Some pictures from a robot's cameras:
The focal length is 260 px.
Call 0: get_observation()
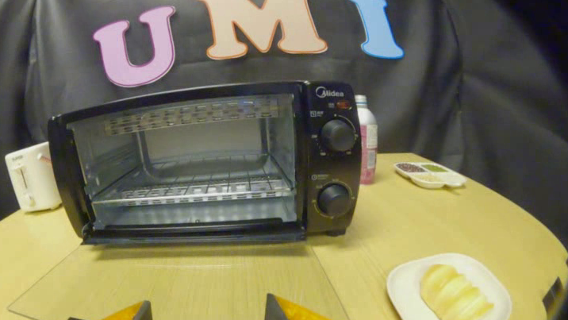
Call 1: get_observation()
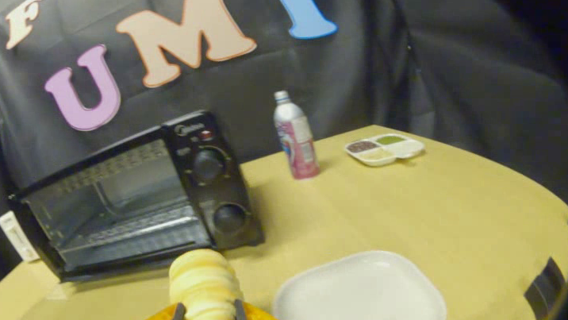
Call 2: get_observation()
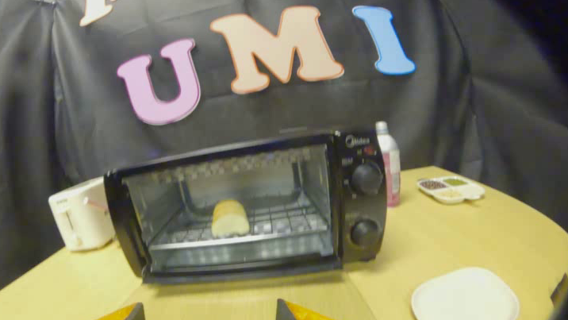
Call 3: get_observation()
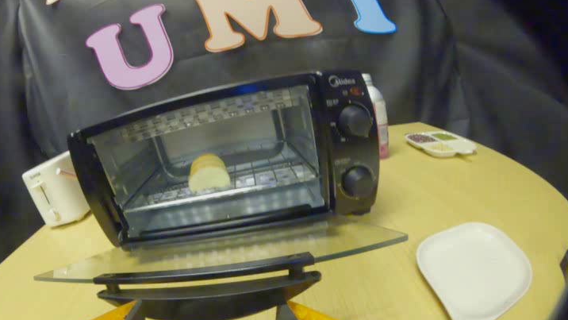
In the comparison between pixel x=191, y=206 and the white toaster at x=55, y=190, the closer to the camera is pixel x=191, y=206.
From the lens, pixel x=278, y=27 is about 66.9 cm away.
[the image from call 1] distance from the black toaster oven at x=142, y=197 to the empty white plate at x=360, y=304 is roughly 45.2 cm
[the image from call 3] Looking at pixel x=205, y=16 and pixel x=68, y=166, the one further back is pixel x=205, y=16.
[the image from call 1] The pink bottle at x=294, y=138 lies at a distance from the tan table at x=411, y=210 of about 26.2 cm.
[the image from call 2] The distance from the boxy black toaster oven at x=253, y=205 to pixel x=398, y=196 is 32.3 cm.
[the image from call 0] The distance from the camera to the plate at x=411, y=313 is 17.6 cm.
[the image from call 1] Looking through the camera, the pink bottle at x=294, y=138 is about 50.3 cm away.
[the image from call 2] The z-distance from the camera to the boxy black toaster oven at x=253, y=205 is 48.7 cm.
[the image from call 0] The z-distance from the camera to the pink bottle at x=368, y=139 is 50.2 cm.
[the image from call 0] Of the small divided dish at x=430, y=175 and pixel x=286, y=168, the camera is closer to pixel x=286, y=168.
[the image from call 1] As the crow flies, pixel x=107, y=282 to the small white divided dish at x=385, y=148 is 60.7 cm.
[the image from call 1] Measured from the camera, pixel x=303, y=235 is 33.8 cm away.
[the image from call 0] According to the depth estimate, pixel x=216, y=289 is 21.1 cm from the camera.
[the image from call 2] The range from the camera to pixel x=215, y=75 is 74.6 cm.
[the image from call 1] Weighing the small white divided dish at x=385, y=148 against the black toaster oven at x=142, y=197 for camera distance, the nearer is the black toaster oven.
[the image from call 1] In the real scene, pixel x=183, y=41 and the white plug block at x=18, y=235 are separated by 77.4 cm, point to point.
